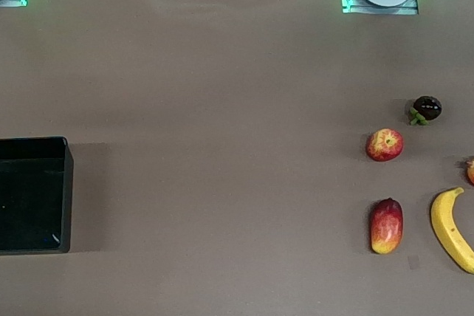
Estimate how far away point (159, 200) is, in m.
1.089
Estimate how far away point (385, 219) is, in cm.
101.9
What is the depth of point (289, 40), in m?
1.228
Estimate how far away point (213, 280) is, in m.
1.030
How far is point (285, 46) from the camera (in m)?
1.220
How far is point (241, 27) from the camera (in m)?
1.237
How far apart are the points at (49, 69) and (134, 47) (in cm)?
21.8
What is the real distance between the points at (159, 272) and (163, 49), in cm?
55.7
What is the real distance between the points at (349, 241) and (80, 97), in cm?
70.8
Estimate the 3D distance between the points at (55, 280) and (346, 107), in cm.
78.5
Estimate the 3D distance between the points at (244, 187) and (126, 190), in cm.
26.8
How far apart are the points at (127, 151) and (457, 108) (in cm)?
80.1
